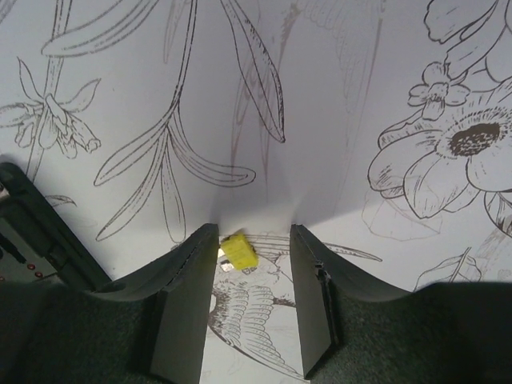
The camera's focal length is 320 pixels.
Query: If I wanted my jaws lined up with the yellow fuse, how far would I slide sideways?
Result: left by 0.006m
Query: distance from camera to the yellow fuse?
a) 0.091m b) 0.155m c) 0.032m d) 0.054m
Result: b
